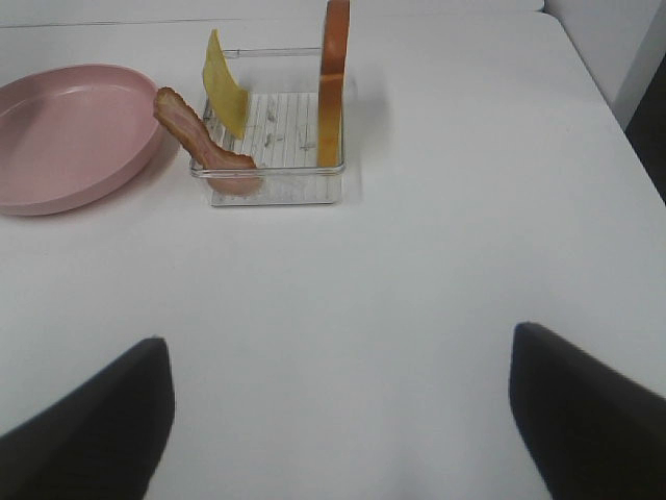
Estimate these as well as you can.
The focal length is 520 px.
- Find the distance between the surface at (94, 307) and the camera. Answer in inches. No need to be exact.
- Maybe 16 in.
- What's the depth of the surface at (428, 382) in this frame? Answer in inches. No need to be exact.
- The surface at (428, 382) sits about 14 in away.
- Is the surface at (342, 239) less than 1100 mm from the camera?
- Yes
